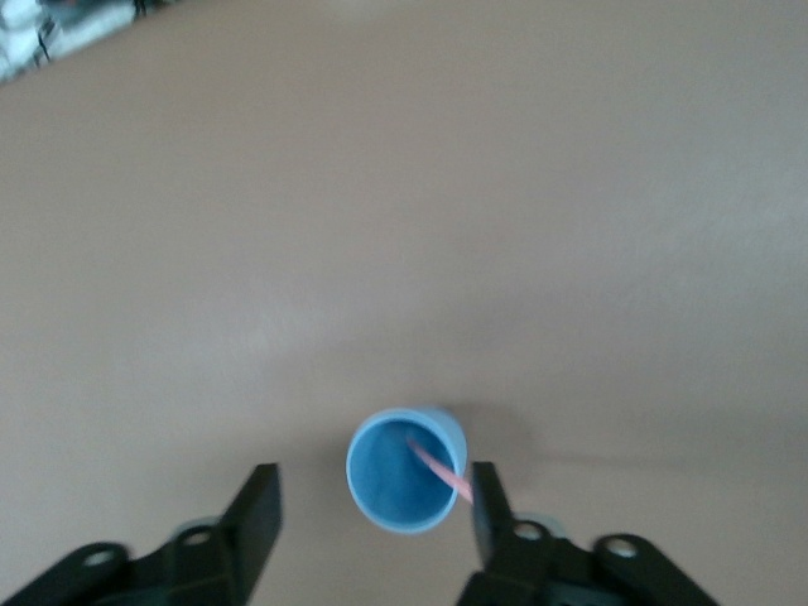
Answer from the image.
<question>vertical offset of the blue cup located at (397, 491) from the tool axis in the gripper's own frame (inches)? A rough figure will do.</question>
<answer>4 in down</answer>
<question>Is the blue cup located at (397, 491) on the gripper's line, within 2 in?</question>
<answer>no</answer>
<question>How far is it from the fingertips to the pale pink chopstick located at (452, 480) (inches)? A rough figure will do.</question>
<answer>7 in</answer>
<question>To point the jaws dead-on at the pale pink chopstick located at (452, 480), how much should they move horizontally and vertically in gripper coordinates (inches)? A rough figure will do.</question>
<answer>2 in right, then 3 in down</answer>
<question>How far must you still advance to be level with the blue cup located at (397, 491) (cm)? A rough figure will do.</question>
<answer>19 cm</answer>
